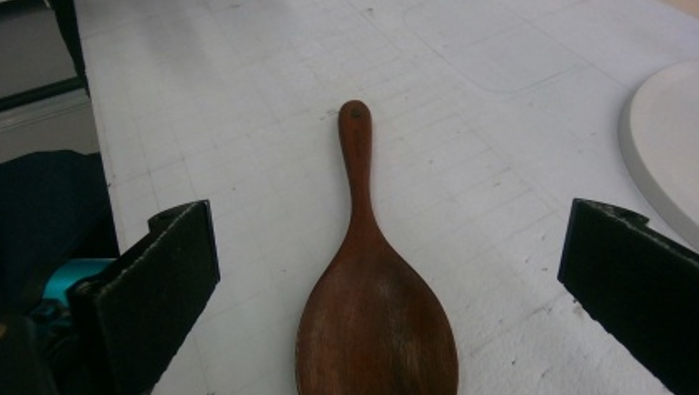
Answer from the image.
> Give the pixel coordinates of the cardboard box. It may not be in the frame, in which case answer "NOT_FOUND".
NOT_FOUND
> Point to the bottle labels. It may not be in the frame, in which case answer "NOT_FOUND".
NOT_FOUND
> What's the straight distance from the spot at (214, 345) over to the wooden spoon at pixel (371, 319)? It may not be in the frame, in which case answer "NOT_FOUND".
Estimated: 8.1 cm.
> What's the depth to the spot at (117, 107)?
Looks like 28.6 cm.
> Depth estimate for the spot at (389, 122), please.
Depth: 26.7 cm.
